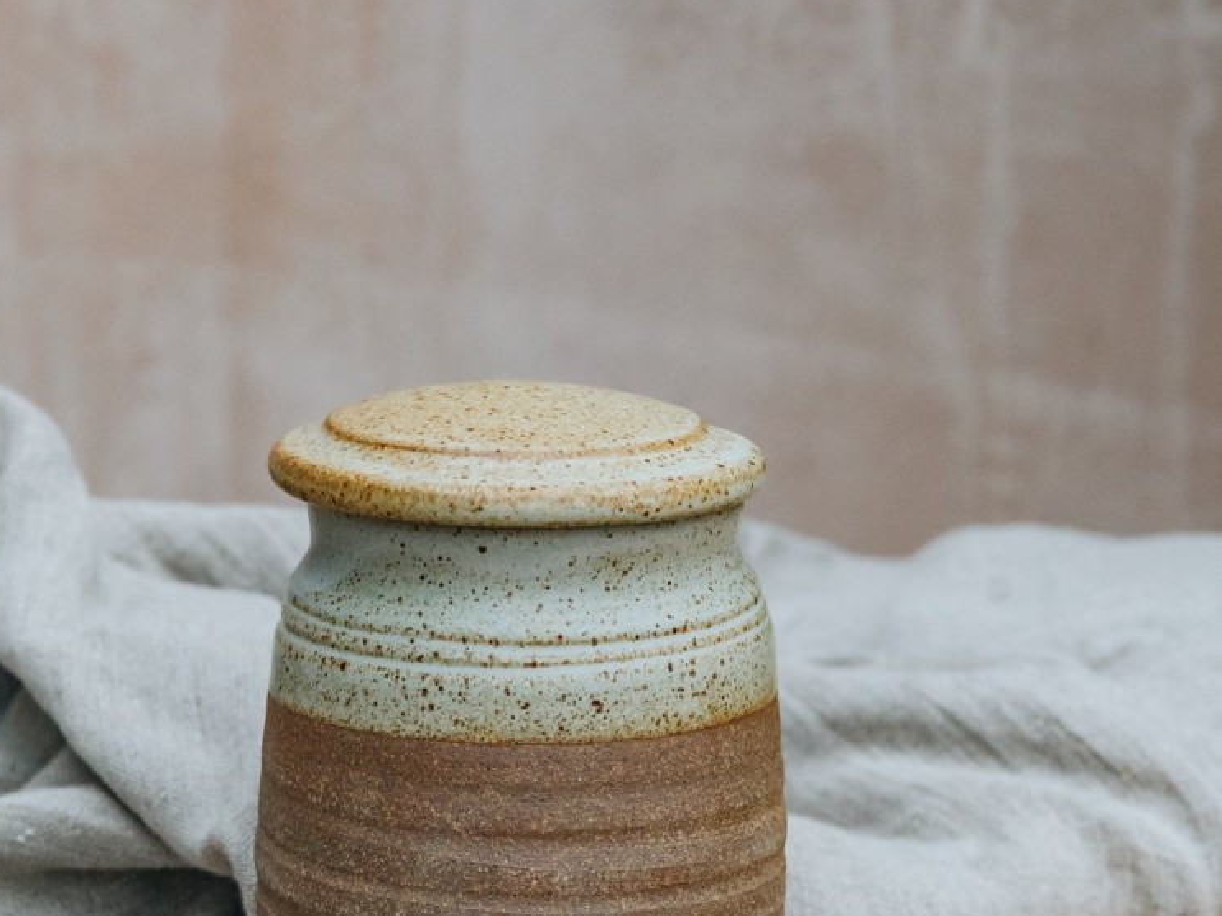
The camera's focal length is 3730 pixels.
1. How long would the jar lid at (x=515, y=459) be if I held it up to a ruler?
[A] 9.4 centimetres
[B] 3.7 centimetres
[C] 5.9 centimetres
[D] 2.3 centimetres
[A] 9.4 centimetres
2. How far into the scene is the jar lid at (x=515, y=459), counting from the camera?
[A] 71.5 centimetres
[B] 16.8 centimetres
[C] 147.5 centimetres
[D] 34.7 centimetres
[A] 71.5 centimetres
